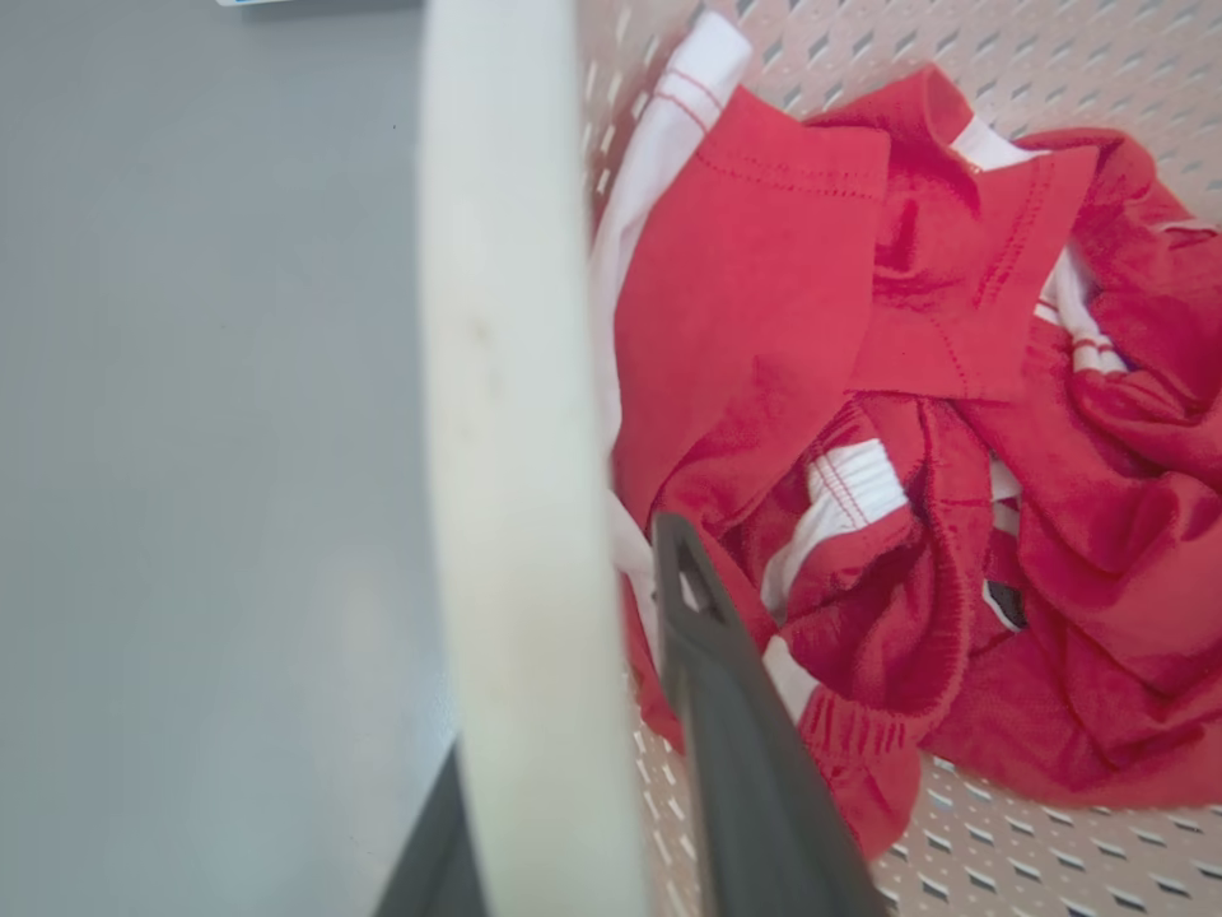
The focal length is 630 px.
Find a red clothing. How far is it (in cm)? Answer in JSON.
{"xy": [838, 333], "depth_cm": 14.8}
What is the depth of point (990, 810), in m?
0.159
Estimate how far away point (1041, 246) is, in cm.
16.8
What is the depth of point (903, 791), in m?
0.150
